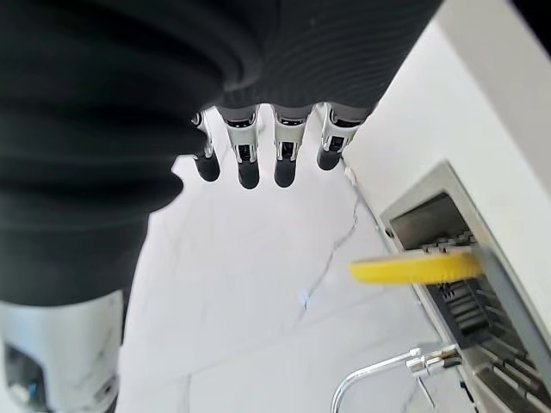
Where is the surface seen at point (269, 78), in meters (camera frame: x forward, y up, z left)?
(0.076, 0.040, -0.002)

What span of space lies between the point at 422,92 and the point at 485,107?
0.248ft

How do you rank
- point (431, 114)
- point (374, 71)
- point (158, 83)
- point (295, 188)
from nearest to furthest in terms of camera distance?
point (158, 83) → point (374, 71) → point (431, 114) → point (295, 188)

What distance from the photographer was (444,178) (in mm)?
289

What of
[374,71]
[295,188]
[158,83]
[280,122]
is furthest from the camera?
[295,188]

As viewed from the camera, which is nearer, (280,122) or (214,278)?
(280,122)

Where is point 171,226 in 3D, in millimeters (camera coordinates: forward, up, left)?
(865, -18, 286)

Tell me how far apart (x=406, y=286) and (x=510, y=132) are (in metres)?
0.546

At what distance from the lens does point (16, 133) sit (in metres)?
0.044

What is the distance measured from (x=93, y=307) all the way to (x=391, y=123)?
43.0cm

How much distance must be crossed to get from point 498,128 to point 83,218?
265 mm

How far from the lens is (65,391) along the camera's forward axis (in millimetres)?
63

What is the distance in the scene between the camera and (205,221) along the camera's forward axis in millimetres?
828

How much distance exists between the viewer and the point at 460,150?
0.241 m

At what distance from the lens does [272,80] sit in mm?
77

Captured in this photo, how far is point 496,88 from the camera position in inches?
7.83

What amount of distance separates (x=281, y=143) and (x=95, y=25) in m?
0.130

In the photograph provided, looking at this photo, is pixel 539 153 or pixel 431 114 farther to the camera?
pixel 431 114

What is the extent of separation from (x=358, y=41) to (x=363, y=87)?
18 millimetres

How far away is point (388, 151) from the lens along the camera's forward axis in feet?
1.446

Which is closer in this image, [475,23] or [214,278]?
[475,23]

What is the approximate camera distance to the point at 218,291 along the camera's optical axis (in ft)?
2.553

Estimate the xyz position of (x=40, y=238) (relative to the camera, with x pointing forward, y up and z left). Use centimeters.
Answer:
(5.3, -0.3, 4.3)
